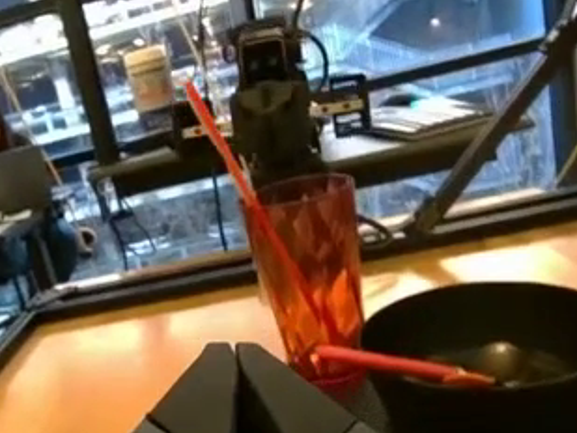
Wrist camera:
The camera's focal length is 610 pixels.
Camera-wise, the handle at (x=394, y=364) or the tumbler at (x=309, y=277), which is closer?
The handle
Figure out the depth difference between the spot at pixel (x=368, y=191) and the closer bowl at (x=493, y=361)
0.588 m
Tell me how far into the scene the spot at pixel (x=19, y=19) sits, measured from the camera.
2.911 m
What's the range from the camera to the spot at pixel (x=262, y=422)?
0.077 m
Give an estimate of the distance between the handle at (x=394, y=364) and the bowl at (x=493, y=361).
0.116 m
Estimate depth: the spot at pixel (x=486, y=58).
3.213 m
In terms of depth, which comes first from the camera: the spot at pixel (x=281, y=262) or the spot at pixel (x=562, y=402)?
The spot at pixel (x=562, y=402)
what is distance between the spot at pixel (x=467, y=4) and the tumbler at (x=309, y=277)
2.996 m
